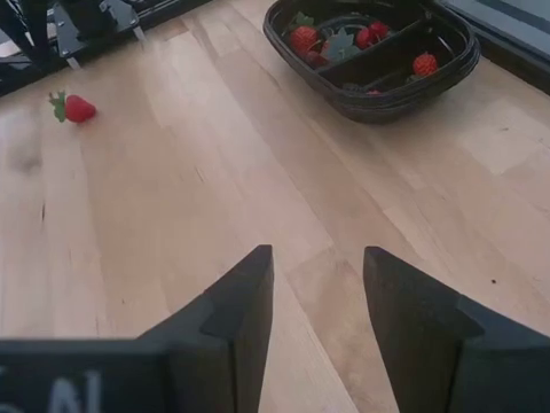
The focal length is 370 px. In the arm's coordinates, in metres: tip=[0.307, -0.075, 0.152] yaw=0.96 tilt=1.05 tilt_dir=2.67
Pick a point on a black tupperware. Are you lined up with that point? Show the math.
Black tupperware: pixel (430, 30)
Where the gripper would land if lowered vertically: (364, 392)
Offset right in the picture ≈ 0.109 m
Offset up in the picture ≈ 0.324 m
Picture right, in the arm's axes = (cos(yaw), sin(yaw)) = (cos(0.96), sin(0.96)) = (0.574, 0.819)
Picture up, in the arm's axes = (-sin(yaw), cos(yaw)) = (-0.819, 0.574)
Move = offset right * picture right + offset up * picture up = 0.109 * (0.574, 0.819) + 0.324 * (-0.819, 0.574) = (-0.203, 0.275) m
Goal = tip + move = (0.307, -0.075) + (-0.203, 0.275) = (0.104, 0.200) m
Distance to move = sqrt((-0.203)^2 + 0.275^2) = 0.342 m
Lined up (within 0.02 m)? 0.342 >= 0.02, so no
